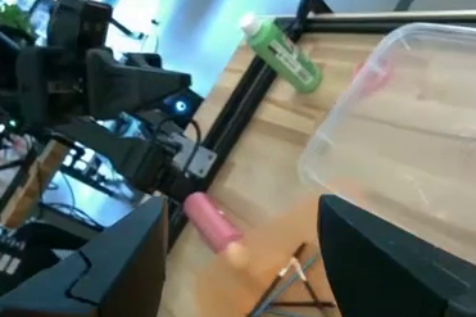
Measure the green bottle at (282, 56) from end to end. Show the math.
True span ≈ 16.5 cm
Opposite edges: (245, 17), (315, 90)
Apparent span = √((315 - 245)² + (90 - 17)²) = 101 px
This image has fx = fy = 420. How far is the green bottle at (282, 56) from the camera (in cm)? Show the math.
Depth = focal length · true span / apparent span = 420 · 16.5 / 101 = 68.6 cm
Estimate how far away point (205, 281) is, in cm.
57.2
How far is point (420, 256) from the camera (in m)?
0.072
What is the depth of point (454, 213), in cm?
43.4
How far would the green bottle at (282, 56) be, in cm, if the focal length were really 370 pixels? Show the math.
Depth = focal length · true span / apparent span = 370 · 16.5 / 101 = 60.4 cm
